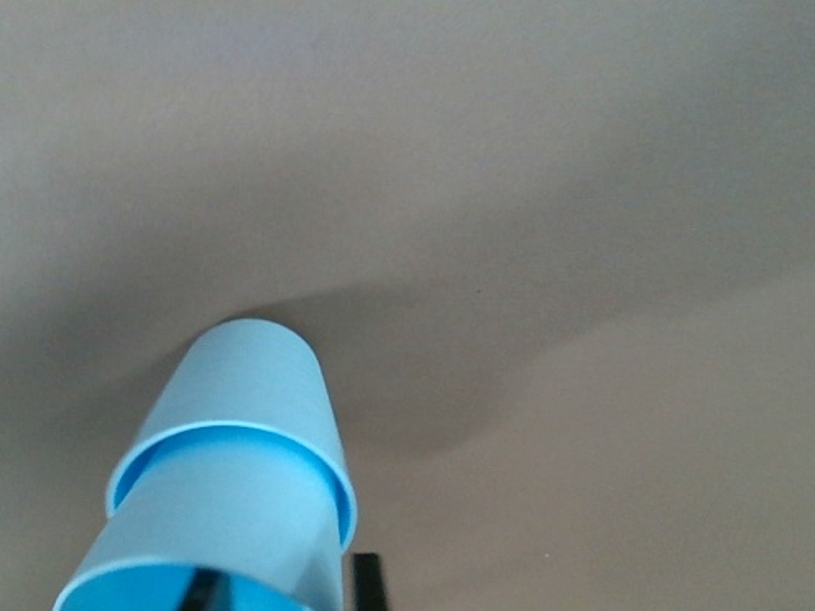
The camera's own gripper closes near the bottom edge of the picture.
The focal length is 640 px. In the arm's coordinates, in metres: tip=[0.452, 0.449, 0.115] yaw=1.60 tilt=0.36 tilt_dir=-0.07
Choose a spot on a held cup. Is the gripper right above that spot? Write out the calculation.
Held cup: pixel (234, 570)
Where the gripper would land: (312, 369)
Gap right in the picture ≈ -0.009 m
Gap up in the picture ≈ 0.024 m, after correcting for the viewing angle (in raw pixels, the point is below the landing spot)
Picture right, in the arm's axes = (cos(yaw), sin(yaw)) = (cos(1.60), sin(1.60)) = (-0.029, 1.000)
Picture up, in the arm's axes = (-sin(yaw), cos(yaw)) = (-1.000, -0.029)
Move = gap right × picture right + gap up × picture up = -0.009 × (-0.029, 1.000) + 0.024 × (-1.000, -0.029) = (-0.024, -0.010) m
Goal = tip + move = (0.452, 0.449) + (-0.024, -0.010) = (0.428, 0.439) m
Distance to move = √((-0.024)² + (-0.010)²) = 0.026 m
Lined up (within 0.02 m)? 0.026 ≥ 0.02, so no
